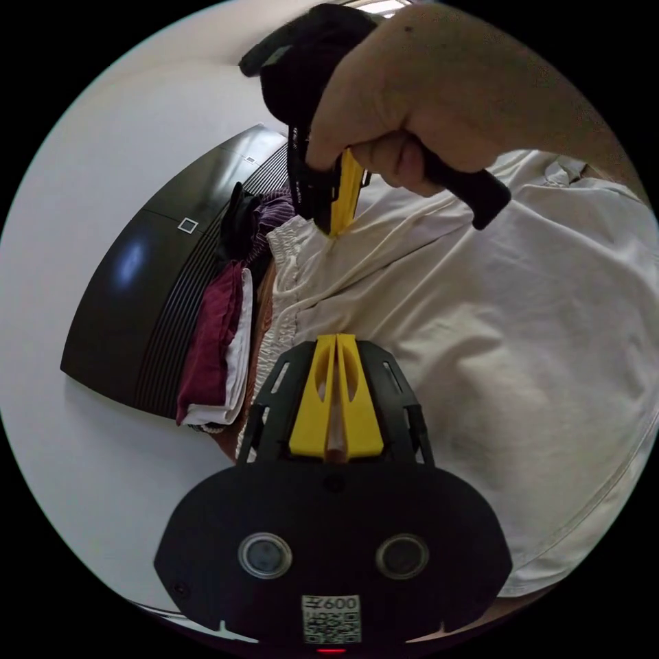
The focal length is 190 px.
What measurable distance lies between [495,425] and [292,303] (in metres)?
0.376

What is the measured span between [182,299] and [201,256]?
30.3cm

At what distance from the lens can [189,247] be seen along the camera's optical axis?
93.6 cm

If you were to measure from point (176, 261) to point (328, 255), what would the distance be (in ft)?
3.621

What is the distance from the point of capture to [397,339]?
0.703 feet

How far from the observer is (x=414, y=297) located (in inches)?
8.60

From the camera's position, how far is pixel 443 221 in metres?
0.213

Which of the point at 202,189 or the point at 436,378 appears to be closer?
the point at 436,378

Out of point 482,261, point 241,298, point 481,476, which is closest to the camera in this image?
point 481,476

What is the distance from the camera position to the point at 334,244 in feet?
1.212

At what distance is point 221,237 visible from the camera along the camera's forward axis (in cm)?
87.6

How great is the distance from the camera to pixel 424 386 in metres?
0.174

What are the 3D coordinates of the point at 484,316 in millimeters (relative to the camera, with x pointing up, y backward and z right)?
(20, -160, 152)

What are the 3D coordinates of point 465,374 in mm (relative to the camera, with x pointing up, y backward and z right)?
(-36, -154, 122)

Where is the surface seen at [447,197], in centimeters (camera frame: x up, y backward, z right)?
(20.8, -21.7, 17.0)

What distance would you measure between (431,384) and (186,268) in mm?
1320

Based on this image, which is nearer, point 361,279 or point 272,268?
point 361,279

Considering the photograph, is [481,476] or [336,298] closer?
[481,476]

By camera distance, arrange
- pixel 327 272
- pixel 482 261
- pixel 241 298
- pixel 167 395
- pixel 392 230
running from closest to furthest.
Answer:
pixel 482 261, pixel 392 230, pixel 327 272, pixel 241 298, pixel 167 395

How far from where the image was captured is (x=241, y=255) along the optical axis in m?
0.867

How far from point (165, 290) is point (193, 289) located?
0.179 metres

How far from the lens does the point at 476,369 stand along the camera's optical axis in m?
0.150
